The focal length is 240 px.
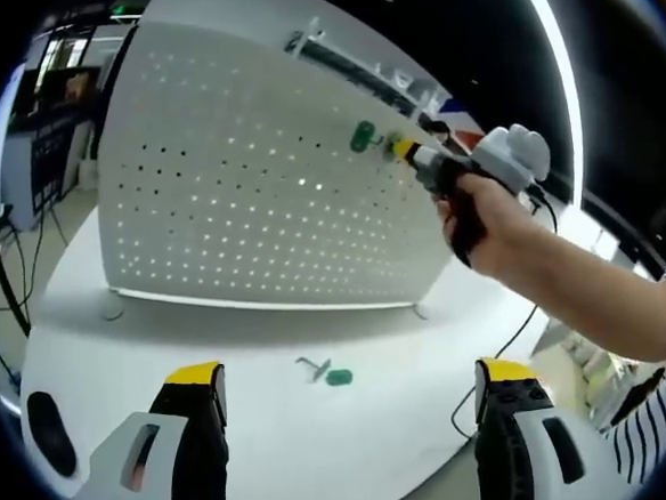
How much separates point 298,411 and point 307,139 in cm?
34.7

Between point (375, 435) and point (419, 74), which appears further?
point (419, 74)

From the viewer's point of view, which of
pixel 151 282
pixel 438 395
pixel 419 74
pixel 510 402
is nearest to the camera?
pixel 510 402

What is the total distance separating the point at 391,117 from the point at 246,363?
1.304ft

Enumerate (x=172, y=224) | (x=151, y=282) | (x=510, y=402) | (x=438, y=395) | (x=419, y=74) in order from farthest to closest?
(x=419, y=74) > (x=438, y=395) > (x=151, y=282) > (x=172, y=224) > (x=510, y=402)

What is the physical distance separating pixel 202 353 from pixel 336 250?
0.869ft

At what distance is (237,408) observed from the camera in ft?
0.784

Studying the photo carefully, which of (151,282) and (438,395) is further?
(438,395)

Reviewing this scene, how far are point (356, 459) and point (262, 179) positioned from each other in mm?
380

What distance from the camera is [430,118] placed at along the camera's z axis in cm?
252.6

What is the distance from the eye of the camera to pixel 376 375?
0.378 m

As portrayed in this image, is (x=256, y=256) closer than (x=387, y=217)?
Yes

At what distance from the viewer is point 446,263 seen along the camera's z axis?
22.71 inches

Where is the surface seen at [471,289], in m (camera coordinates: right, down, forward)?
(0.624, 0.179, 0.959)

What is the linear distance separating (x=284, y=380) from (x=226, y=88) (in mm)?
374

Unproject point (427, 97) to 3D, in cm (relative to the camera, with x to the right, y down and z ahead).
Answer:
(110.5, -184.6, 234.7)

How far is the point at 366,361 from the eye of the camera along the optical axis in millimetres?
397

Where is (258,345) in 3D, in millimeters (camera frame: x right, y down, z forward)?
(-115, 144, 339)

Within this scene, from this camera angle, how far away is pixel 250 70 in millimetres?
195

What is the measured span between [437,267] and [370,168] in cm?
35.6

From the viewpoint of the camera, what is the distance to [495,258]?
17.5 centimetres

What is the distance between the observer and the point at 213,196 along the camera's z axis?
0.266 metres

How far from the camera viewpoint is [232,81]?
195 mm
